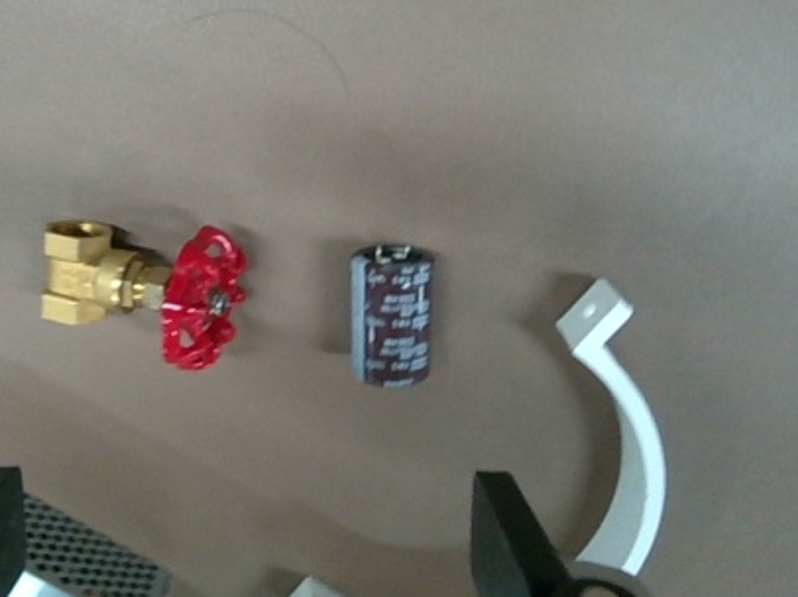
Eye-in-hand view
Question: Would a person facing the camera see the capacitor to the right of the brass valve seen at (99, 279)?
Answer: no

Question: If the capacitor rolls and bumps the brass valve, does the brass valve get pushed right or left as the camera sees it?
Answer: left

